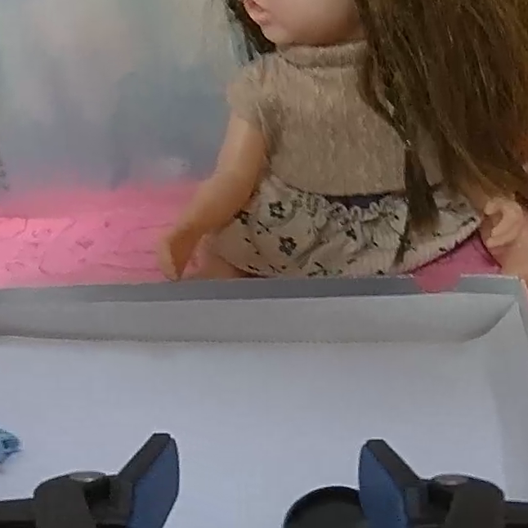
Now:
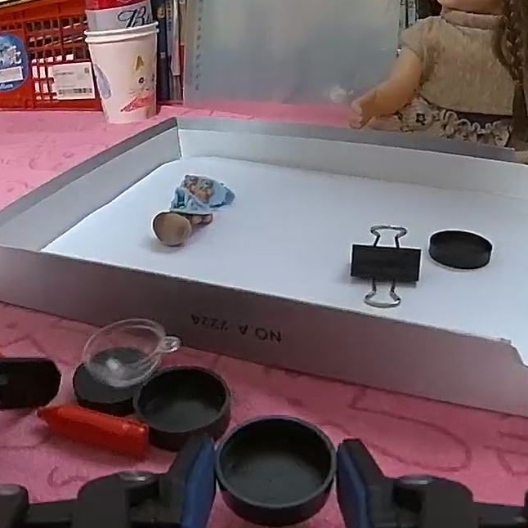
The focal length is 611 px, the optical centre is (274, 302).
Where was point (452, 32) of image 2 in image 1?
[297, 79]
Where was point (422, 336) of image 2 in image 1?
out of view
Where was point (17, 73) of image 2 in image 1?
out of view
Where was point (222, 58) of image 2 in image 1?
[25, 144]
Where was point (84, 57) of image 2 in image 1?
out of view
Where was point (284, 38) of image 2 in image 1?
[91, 102]
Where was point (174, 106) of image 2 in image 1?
out of view
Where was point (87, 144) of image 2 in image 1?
out of view
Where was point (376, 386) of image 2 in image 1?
out of view
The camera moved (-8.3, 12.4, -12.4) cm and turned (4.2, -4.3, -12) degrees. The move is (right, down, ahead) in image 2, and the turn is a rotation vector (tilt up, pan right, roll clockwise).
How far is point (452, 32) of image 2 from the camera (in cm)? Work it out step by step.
Match in image 1: (297, 79)
Lens distortion: too large to triangulate
Depth ≈ 42.3 cm
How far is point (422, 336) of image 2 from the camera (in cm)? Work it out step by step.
Match in image 1: out of view, so can't triangulate
Depth ≈ 20.6 cm
